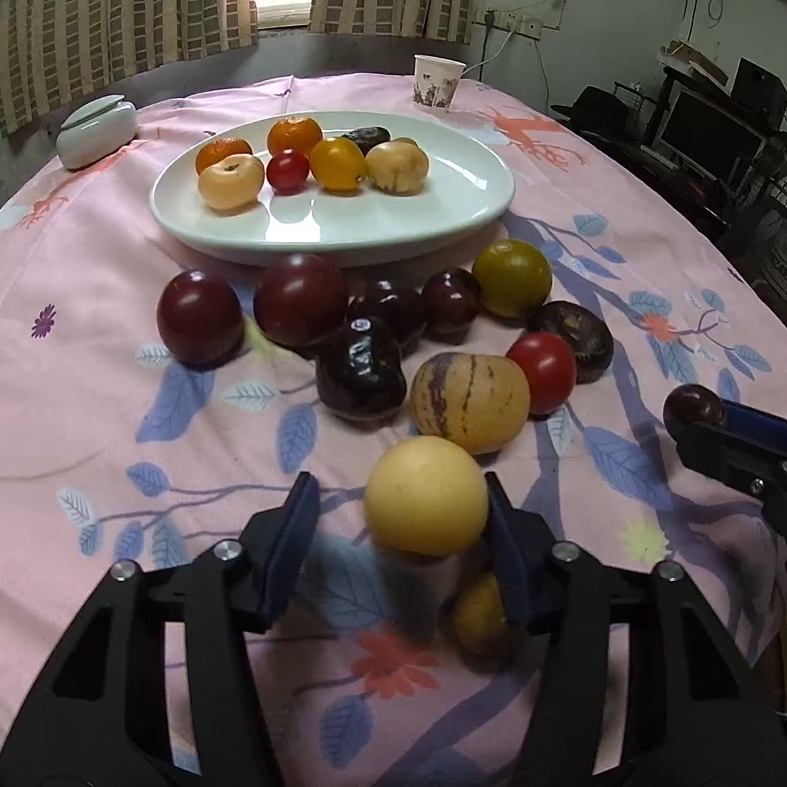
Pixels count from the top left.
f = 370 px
After exchanging the positions of the paper cup and the pale yellow round fruit near column 427, row 496, would the camera see the pale yellow round fruit near column 427, row 496 as the more distant of the two? Format: JSON
Answer: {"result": "yes"}
If you swept your gaze across the photo from one side edge to the other, which edge, left or right, should you start from to reach the red tomato near column 542, row 370 as late as possible? Format: JSON
Answer: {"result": "left"}
Suppose someone pokes the red tomato near column 542, row 370 so it slides left in the picture; does it go toward the centre or away from the centre of the frame? Format: JSON
Answer: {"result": "toward the centre"}
